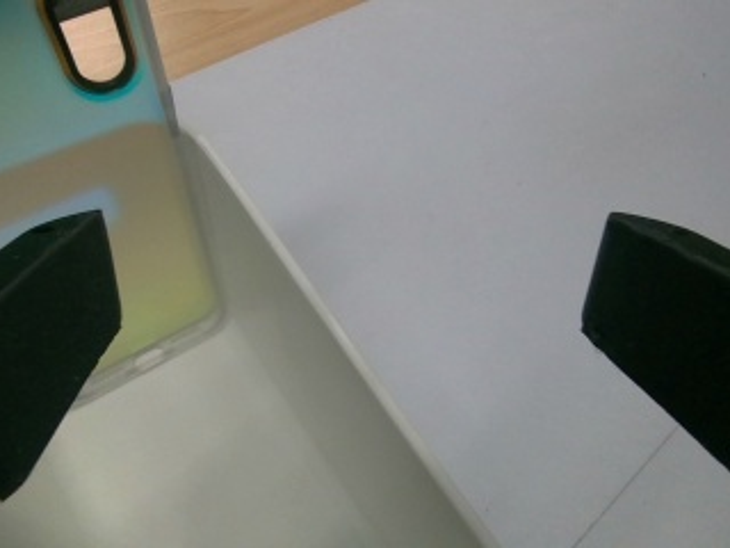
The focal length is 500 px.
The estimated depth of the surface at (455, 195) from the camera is 27.6 cm.
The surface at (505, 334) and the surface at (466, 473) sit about 6.9 cm from each other.
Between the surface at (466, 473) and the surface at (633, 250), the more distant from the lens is the surface at (466, 473).
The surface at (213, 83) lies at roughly 27.7 cm from the camera.
